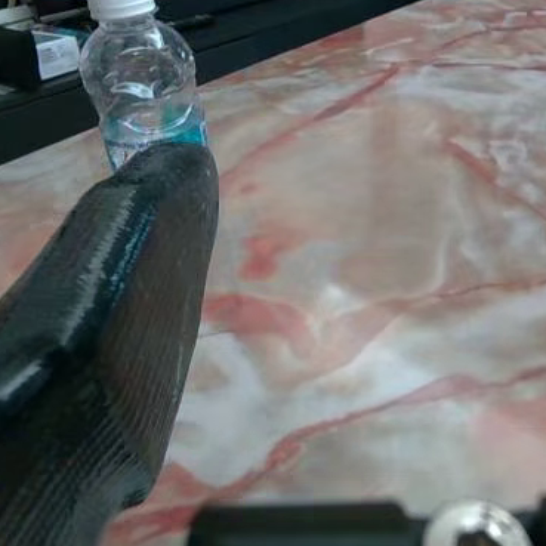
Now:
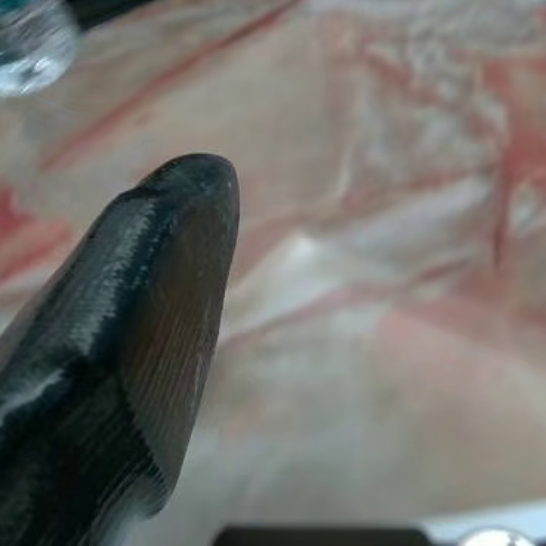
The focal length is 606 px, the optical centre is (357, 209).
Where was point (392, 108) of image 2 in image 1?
[481, 204]
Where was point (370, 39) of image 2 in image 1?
[455, 130]
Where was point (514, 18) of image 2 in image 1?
out of view
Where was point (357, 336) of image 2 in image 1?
[461, 427]
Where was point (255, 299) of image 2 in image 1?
[367, 379]
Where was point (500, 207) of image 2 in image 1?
out of view
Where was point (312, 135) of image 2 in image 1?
[408, 223]
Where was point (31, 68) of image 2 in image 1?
moved
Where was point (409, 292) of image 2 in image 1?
[506, 390]
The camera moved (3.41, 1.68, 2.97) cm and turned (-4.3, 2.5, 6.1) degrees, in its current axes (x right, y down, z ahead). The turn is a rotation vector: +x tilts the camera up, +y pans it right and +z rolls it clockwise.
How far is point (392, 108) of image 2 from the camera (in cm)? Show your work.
Match in image 1: (481, 204)
Lens distortion: small
Without the rotation = (481, 204) rotated by (4.3, -2.5, -6.1) degrees = (451, 147)
Parallax in x = 451 - 392 = 59 px
Pixels from centre = 451 - 357 = 94 px
Depth = (focal length · move right - pixels from centre · move ahead) / parallax = (606 · 3.41 - 94 · 2.97) / 59 = (2066.46 - 279.18) / 59 = 1787.28 / 59 = 30.3 cm
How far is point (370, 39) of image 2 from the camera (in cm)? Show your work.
Match in image 1: (455, 130)
Lens distortion: small
Without the rotation = (455, 130) rotated by (4.3, -2.5, -6.1) degrees = (418, 75)
Parallax in x = 418 - 370 = 48 px
Pixels from centre = 418 - 357 = 61 px
Depth = (focal length · move right - pixels from centre · move ahead) / parallax = (606 · 3.41 - 61 · 2.97) / 48 = (2066.46 - 181.17) / 48 = 1885.29 / 48 = 39.3 cm
